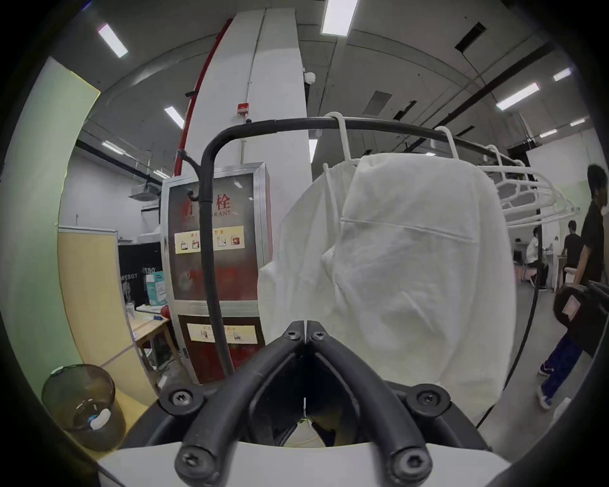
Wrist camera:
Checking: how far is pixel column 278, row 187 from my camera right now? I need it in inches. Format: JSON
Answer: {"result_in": 46.2}
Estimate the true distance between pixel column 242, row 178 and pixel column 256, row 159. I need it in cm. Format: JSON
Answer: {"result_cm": 31.9}
